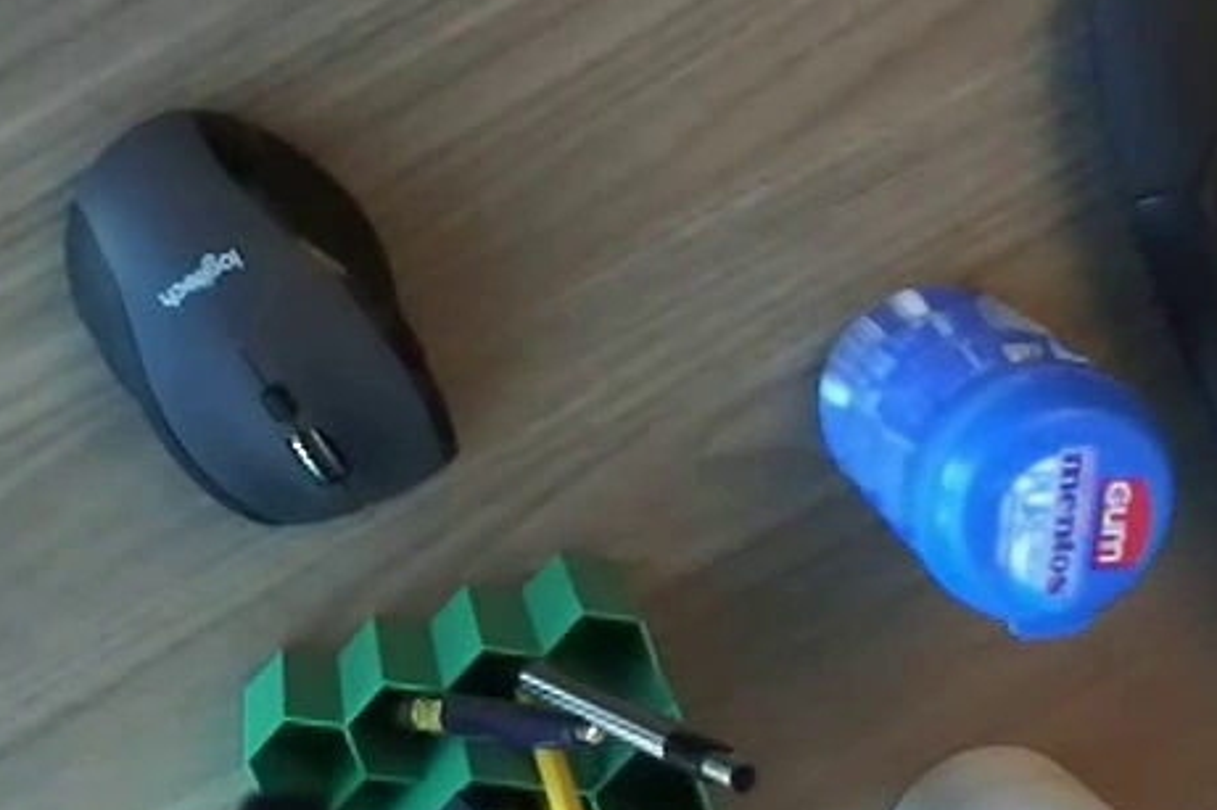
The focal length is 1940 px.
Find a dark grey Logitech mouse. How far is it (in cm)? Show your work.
Position in the image: (260, 317)
Edge pixels: (142, 123), (357, 510)
Apparent size = √((357 − 142)² + (510 − 123)²) = 443 px
Actual size ≈ 10.1 cm
Distance = focal length × actual size / apparent size = 1940 × 10.1 / 443 = 44.2 cm
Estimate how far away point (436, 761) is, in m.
0.481
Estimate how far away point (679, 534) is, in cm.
50.1
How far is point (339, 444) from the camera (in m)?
0.449
